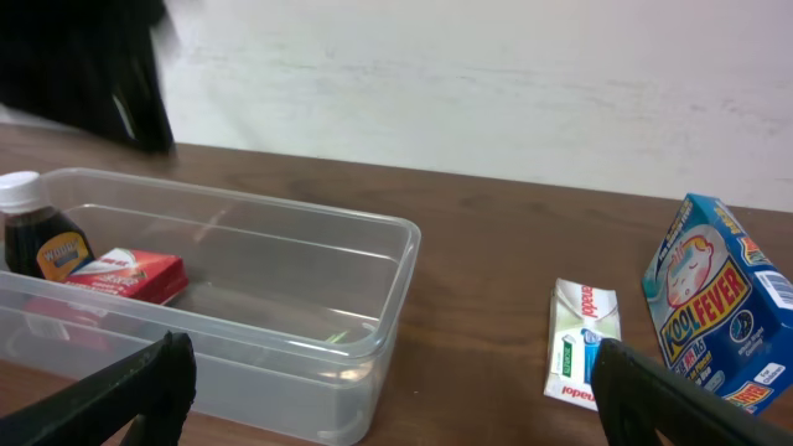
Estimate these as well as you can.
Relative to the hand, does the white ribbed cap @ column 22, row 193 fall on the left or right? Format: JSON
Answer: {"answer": "left"}
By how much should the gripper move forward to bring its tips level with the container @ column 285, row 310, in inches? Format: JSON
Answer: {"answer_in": 8.3}
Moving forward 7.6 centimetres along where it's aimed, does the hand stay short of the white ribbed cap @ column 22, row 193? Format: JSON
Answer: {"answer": true}
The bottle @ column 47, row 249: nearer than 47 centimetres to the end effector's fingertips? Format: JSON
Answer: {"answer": true}
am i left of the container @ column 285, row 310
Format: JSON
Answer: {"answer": false}
